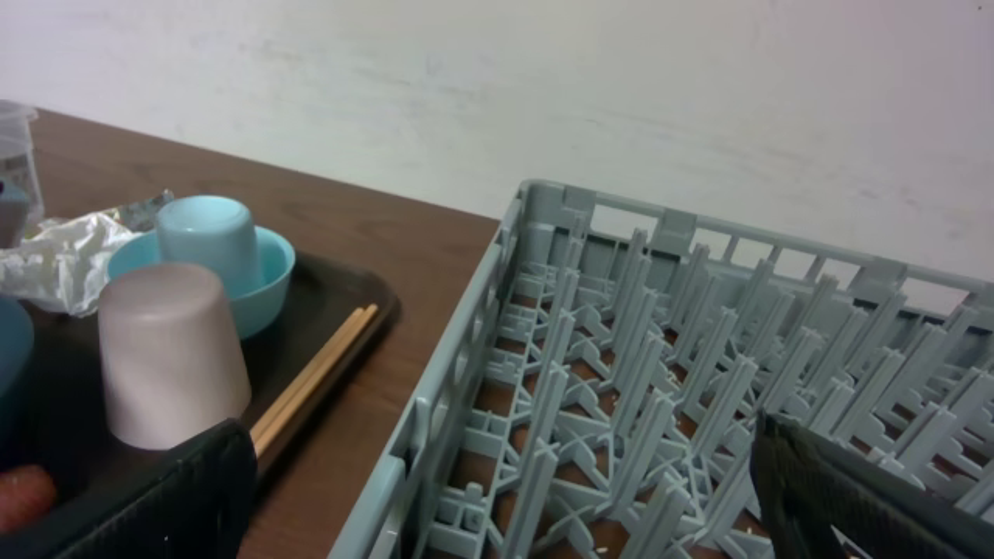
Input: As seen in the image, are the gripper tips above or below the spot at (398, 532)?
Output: above
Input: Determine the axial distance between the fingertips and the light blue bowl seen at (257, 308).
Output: around 22.7 centimeters
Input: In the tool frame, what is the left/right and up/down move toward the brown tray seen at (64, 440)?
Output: left by 23.0 centimeters / down by 11.9 centimeters
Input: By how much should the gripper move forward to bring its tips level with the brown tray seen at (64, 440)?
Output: around 13.3 centimeters
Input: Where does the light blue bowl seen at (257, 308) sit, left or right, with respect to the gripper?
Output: left
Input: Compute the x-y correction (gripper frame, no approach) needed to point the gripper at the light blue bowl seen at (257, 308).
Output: left by 16.0 centimeters / down by 8.8 centimeters
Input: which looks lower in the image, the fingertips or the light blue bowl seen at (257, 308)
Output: the fingertips
